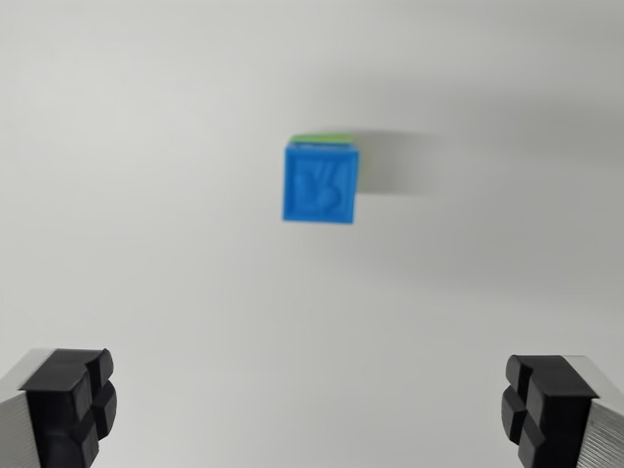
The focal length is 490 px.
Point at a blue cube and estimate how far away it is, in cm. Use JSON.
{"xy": [322, 170], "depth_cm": 35.9}
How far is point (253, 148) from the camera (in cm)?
46.1
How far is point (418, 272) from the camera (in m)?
0.493
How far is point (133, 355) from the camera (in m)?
0.522
